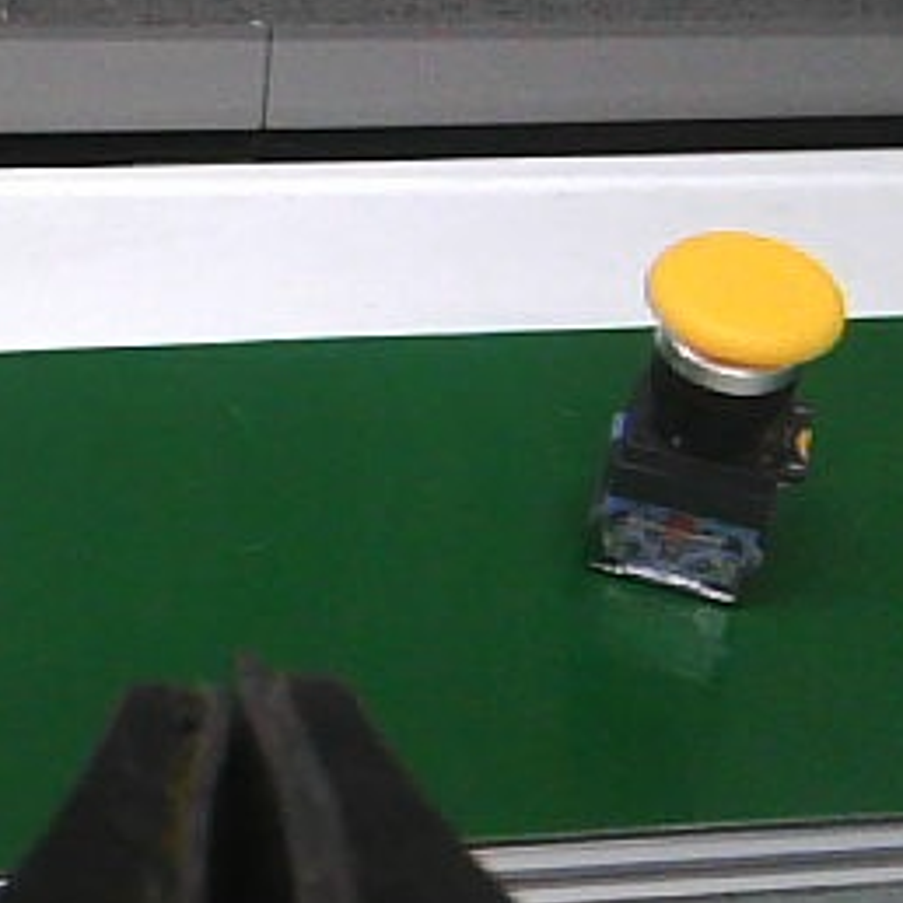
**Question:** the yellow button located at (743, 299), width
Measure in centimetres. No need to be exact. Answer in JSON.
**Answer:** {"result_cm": 4}

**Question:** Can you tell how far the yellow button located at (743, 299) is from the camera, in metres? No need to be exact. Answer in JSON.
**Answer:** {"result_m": 0.34}

